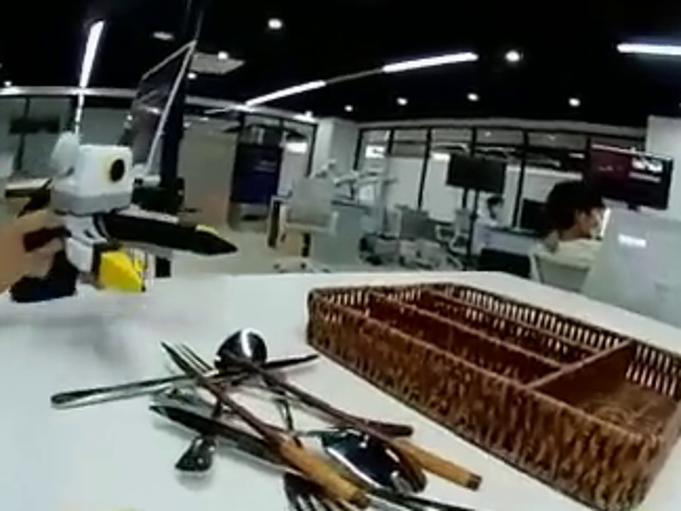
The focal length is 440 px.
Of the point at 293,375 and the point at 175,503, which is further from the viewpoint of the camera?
the point at 293,375

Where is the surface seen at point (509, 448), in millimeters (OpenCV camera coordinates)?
(123, 139, 283)

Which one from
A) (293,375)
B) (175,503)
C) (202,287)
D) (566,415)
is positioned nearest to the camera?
(175,503)

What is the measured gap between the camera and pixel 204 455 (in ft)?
0.792

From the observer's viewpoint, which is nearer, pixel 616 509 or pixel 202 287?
pixel 616 509

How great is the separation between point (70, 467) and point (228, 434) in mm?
108

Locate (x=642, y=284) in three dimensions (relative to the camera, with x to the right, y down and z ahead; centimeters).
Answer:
(75.7, 4.9, 93.2)

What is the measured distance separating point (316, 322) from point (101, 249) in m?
0.241

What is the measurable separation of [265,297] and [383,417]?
387mm

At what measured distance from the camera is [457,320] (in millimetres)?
583

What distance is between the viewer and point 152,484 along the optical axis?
0.212 m

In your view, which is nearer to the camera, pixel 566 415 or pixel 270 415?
pixel 566 415

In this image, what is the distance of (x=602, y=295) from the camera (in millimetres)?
1000

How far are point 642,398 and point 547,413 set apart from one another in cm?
25.9

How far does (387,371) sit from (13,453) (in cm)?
31.4

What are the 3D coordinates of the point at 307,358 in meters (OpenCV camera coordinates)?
(-0.033, 0.102, 0.435)

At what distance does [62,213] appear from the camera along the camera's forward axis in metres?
0.380

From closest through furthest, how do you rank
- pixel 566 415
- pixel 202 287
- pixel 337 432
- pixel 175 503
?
pixel 175 503
pixel 566 415
pixel 337 432
pixel 202 287

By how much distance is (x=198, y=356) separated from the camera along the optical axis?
0.408 metres

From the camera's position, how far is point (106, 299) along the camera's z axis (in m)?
0.543

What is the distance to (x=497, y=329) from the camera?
547 mm

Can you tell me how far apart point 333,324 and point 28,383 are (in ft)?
0.995

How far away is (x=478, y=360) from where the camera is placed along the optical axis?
479 millimetres
